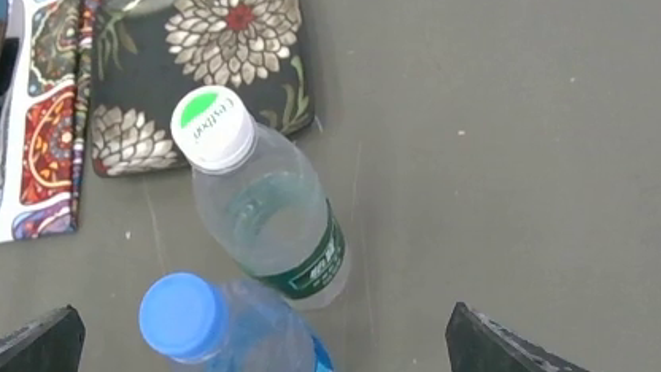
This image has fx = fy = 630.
For someone standing behind the camera and looking the same way, is the white cap @ x=210, y=123 to their left or right?
Answer:
Left
To push the white cap @ x=210, y=123 off the farther of the photo's left and right edges, which side of it do I poke, left or right?
Answer:
Left
